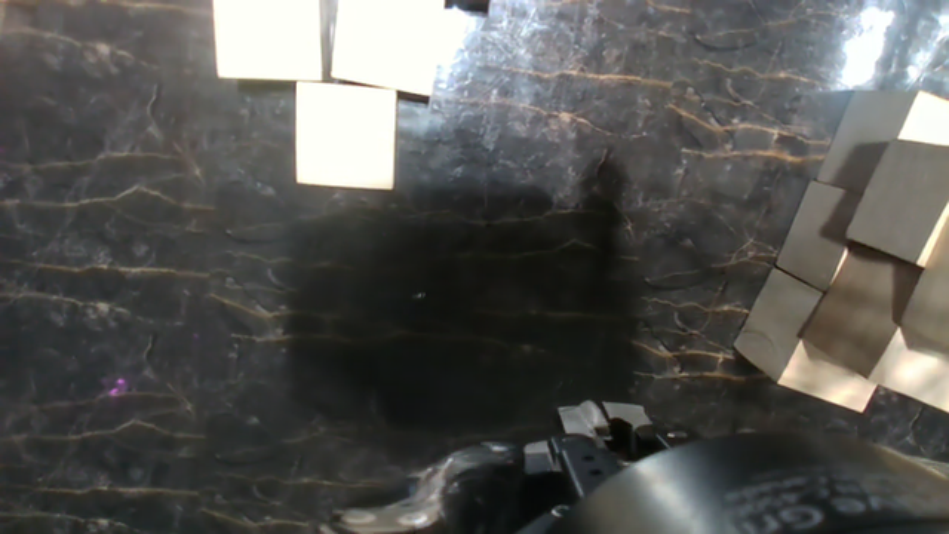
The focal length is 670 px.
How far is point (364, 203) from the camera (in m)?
0.40
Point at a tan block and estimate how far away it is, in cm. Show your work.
Position in the image: (811, 254)
Edges: (801, 280), (840, 188)
Size in the image = √((840 - 801)² + (280 - 188)²) = 100 px
True size ≈ 5.7 cm
Distance from the camera = focal length × true size / size in the image = 670 × 5.7 / 100 = 38.2 cm
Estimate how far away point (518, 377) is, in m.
0.44
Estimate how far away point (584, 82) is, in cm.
39.2
